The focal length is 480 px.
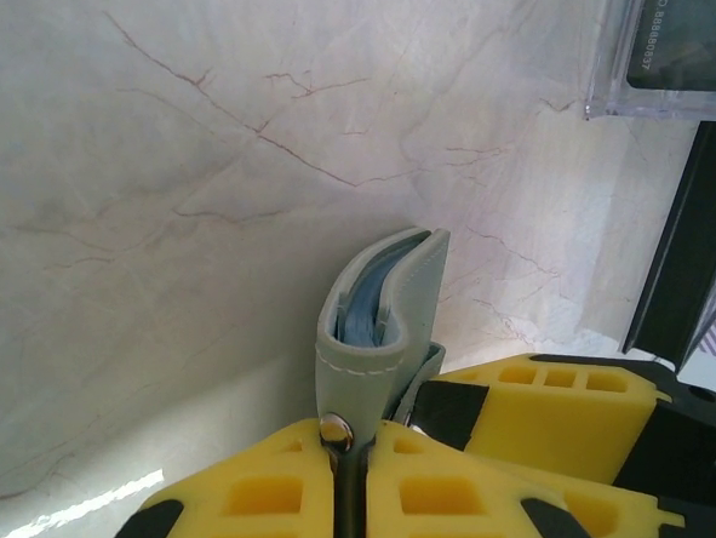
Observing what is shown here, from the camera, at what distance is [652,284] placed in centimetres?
39.3

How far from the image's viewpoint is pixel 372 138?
0.367 ft

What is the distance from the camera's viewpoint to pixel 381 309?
0.311 feet

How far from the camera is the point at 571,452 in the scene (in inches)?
5.09

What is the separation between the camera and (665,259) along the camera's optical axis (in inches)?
15.09

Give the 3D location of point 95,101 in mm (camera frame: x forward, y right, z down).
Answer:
(68, -39, -25)

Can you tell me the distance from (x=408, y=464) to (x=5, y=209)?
6.9 cm

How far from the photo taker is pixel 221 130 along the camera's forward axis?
0.084 m

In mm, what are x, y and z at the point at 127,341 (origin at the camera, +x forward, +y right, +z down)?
(84, -42, 13)

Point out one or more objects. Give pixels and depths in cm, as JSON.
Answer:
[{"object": "dark card", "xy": [681, 38], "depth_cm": 18.1}, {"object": "card holder", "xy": [384, 305], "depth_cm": 9.5}]

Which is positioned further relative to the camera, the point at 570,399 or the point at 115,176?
the point at 570,399

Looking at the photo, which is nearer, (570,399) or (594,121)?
(570,399)

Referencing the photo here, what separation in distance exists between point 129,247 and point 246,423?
0.179ft

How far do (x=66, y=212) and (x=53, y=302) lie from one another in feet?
0.048

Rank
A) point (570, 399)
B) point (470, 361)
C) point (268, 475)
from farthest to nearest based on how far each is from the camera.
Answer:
point (470, 361), point (570, 399), point (268, 475)

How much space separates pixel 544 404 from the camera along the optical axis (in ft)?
0.425

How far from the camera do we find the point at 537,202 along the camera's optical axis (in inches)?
7.51

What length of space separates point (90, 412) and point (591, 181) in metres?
0.224
